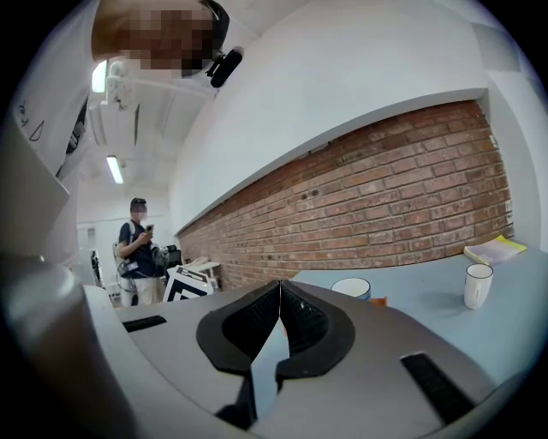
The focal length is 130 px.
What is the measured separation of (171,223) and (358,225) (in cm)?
444.1

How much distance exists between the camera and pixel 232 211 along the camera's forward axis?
1.215 m

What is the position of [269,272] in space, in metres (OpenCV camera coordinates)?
(-0.079, 0.420, 0.966)

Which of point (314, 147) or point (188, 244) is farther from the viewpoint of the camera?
point (188, 244)

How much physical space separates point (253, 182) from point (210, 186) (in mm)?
587

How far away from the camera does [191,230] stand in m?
2.233

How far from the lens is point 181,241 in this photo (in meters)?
3.038

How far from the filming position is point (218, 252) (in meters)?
1.505

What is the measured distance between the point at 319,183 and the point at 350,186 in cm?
16.3

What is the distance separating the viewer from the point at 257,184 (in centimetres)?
96.7

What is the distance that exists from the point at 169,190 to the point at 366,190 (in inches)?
186.54

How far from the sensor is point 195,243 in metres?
2.136

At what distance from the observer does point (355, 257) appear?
1.901ft

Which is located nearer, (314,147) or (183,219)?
(314,147)

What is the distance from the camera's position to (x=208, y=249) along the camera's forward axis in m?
1.722

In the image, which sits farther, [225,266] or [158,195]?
[158,195]

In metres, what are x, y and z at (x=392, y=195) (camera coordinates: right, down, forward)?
(0.494, -0.101, 0.458)

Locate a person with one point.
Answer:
[138, 249]
